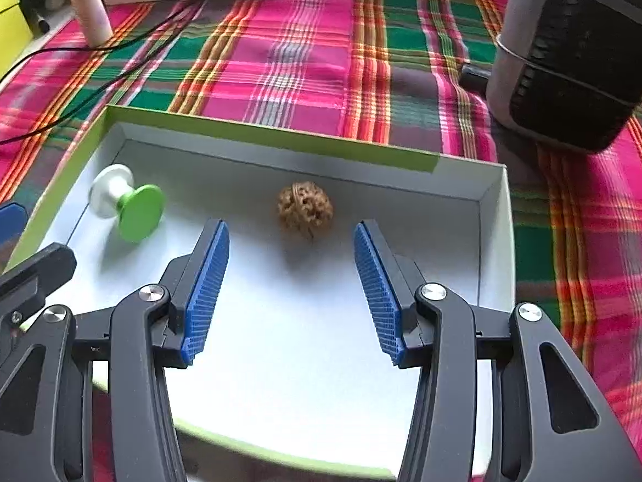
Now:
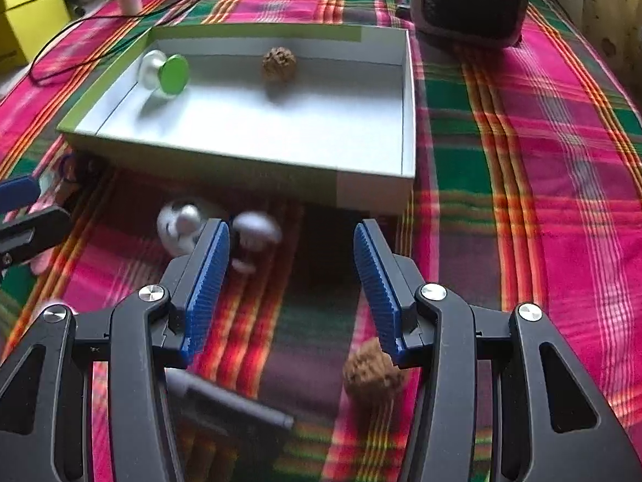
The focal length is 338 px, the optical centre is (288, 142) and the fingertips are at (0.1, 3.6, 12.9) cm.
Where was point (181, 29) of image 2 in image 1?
[152, 113]
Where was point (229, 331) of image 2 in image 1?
out of view
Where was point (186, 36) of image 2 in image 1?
[163, 126]
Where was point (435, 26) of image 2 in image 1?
[524, 127]
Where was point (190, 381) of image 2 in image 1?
out of view
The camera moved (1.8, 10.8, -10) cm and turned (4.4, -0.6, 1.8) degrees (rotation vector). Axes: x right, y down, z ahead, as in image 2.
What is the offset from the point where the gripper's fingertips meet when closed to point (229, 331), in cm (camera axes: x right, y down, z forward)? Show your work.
Same point in image 1: out of view, so can't triangulate
Depth by eye ~ 14.3 cm
Right of the camera ~ -2.8 cm
Down from the camera ~ 9.1 cm
Offset = (right, down, depth) - fingertips = (-2.8, 9.1, 14.3) - (0.1, 3.6, 12.9) = (-2.9, 5.5, 1.4) cm
Between the fingers? no
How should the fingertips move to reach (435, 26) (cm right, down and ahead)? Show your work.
Same point in image 1: (524, 127)
Lens distortion: too large to triangulate
Depth by eye ~ 28.4 cm
Right of the camera ~ 13.9 cm
Down from the camera ~ -11.0 cm
Offset = (right, down, depth) - fingertips = (13.9, -11.0, 28.4) - (0.1, 3.6, 12.9) = (13.8, -14.6, 15.5) cm
Between the fingers? no
